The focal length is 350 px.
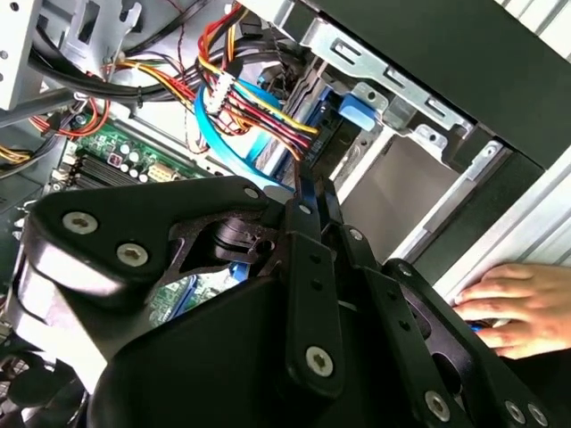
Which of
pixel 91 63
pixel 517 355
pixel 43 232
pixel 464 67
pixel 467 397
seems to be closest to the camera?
pixel 43 232

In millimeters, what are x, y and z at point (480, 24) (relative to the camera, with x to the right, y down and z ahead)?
(74, -71, 132)

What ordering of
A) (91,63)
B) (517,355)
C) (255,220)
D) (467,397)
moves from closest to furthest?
(467,397), (255,220), (91,63), (517,355)

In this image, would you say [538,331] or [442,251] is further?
[538,331]

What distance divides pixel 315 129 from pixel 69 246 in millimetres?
121

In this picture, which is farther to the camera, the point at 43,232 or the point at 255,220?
the point at 255,220

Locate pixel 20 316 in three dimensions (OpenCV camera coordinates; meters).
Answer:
(-0.056, 0.022, 0.074)

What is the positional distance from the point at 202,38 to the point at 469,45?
11.3cm

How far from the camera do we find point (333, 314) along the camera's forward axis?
7.7cm

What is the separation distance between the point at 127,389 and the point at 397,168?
257 mm

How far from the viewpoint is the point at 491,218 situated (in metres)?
0.167

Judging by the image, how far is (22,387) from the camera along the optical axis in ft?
1.017

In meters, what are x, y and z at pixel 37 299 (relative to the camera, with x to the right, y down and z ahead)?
(-0.049, 0.017, 0.069)

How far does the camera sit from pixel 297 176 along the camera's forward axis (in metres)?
0.147

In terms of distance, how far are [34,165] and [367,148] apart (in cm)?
32.0

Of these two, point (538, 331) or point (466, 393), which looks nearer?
point (466, 393)

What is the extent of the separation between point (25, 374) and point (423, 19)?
40.9 centimetres

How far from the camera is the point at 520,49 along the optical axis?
13.5cm

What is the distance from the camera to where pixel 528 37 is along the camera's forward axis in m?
0.134

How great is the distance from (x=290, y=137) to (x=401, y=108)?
0.174ft

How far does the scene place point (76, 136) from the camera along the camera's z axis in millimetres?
306

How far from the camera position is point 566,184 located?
349 mm

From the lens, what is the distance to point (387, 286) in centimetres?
9.7
